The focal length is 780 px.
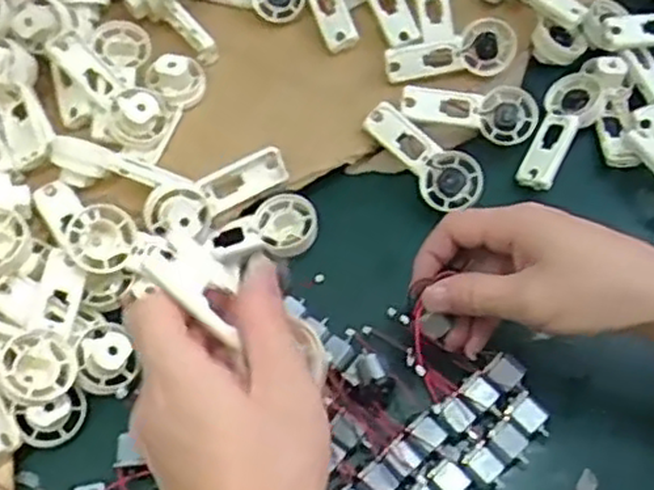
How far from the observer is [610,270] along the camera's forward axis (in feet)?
1.27

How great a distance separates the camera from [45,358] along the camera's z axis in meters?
0.44

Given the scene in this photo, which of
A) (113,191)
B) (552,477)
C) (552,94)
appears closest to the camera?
(552,477)

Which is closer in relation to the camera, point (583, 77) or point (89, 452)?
point (89, 452)

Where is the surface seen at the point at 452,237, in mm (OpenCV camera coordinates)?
(68, -4, 424)

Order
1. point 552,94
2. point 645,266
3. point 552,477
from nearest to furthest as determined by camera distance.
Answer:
point 645,266, point 552,477, point 552,94

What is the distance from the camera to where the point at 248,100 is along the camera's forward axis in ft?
1.82

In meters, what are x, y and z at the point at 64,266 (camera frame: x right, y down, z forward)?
(-0.153, 0.013, 0.462)

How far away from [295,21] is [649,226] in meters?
0.29

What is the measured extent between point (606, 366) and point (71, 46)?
39.9 cm

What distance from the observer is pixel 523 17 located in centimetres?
57.7

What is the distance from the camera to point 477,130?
1.763 feet

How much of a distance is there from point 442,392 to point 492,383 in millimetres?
29

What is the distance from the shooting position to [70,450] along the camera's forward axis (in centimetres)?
44.7

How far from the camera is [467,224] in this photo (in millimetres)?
420

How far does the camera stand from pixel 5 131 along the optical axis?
20.49 inches

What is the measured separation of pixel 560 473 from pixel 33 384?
0.984ft

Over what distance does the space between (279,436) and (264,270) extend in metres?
0.08

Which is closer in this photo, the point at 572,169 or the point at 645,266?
the point at 645,266

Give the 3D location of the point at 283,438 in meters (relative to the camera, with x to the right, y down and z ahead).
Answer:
(-0.016, 0.074, 0.300)

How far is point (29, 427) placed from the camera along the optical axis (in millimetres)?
446

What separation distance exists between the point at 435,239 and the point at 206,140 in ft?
0.64

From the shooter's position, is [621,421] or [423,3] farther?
[423,3]
